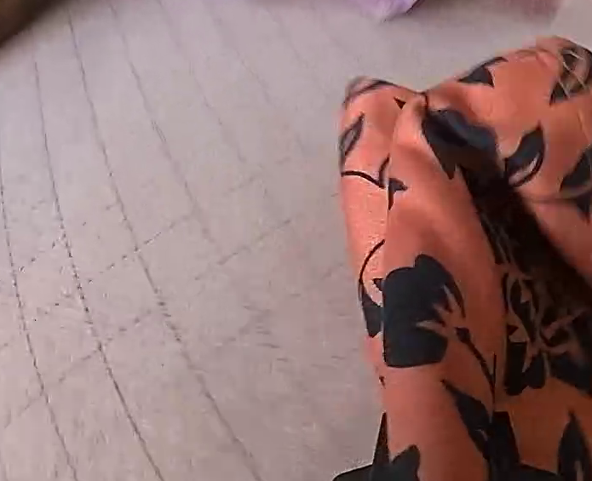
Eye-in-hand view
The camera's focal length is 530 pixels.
extra depth of the spot at pixel (316, 142) over the spot at pixel (24, 402) = 7.8 centimetres
range to the spot at pixel (126, 77) = 32.4 centimetres
camera proximity the spot at pixel (61, 293) vs the spot at pixel (393, 60) = The spot at pixel (61, 293)
distance the spot at pixel (24, 402) to the spot at pixel (126, 77) = 20.9 centimetres
the spot at pixel (348, 332) distance from viewpoint = 21.6 centimetres
the spot at pixel (348, 332) → the spot at pixel (61, 293) length = 13.8 centimetres
the spot at pixel (261, 267) camera range = 23.7 centimetres
